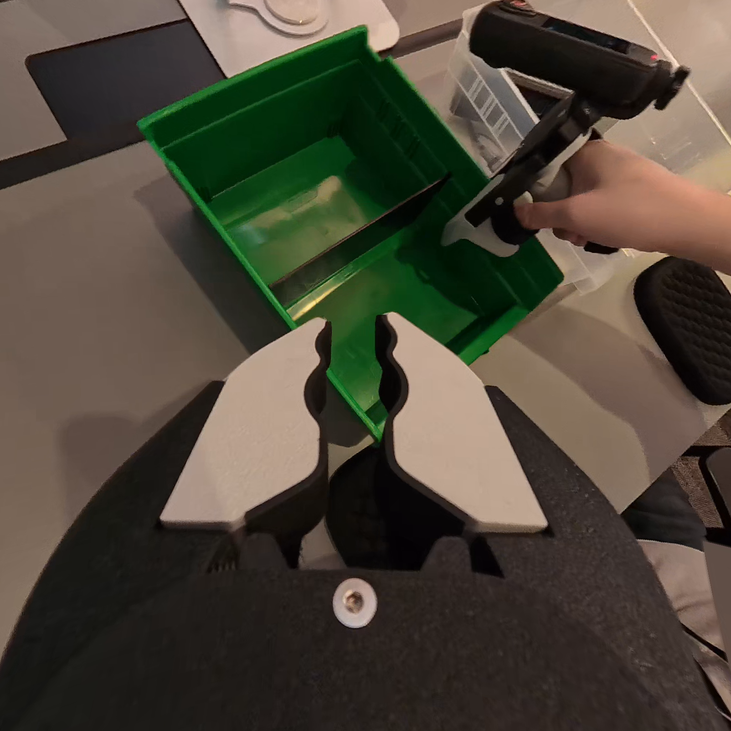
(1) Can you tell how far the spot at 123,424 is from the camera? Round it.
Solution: 0.31 m
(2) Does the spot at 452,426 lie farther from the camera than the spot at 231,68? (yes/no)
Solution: no
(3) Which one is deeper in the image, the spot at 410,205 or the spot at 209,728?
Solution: the spot at 410,205
